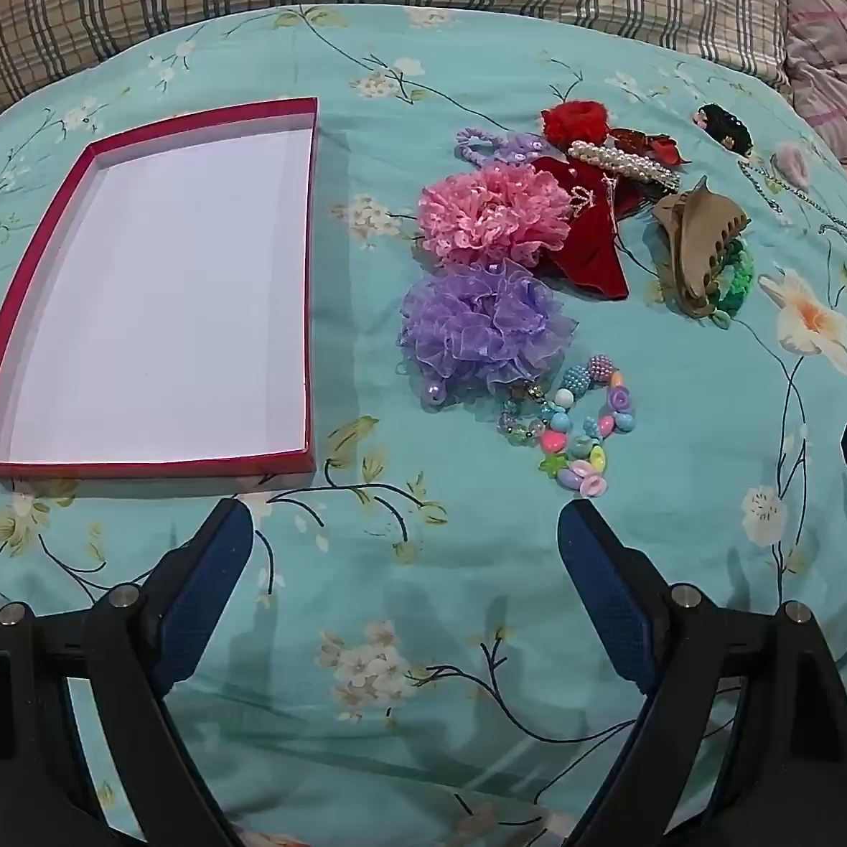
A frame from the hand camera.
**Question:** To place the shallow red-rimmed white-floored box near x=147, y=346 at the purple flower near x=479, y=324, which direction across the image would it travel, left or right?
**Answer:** Right.

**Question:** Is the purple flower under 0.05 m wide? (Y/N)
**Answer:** N.

